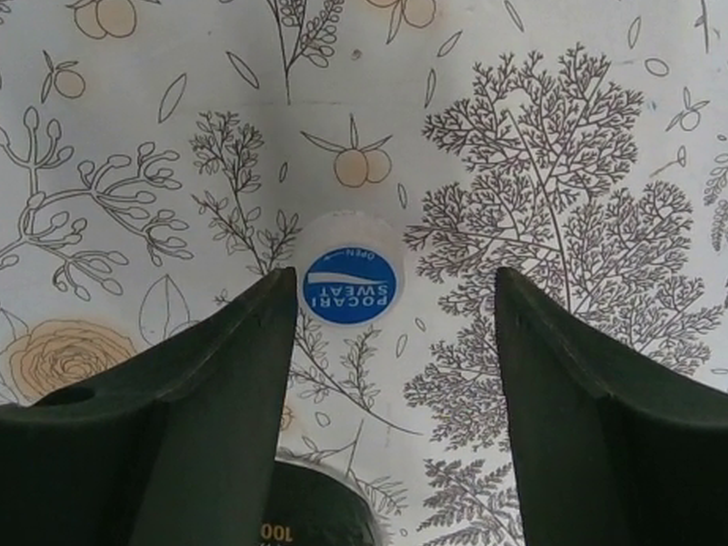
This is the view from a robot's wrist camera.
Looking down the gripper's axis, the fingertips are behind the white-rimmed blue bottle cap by 6 millimeters.
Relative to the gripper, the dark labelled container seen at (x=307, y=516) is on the left.
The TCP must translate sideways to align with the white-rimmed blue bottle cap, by 12 millimeters left.
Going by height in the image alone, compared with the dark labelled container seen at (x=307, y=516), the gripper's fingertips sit higher.
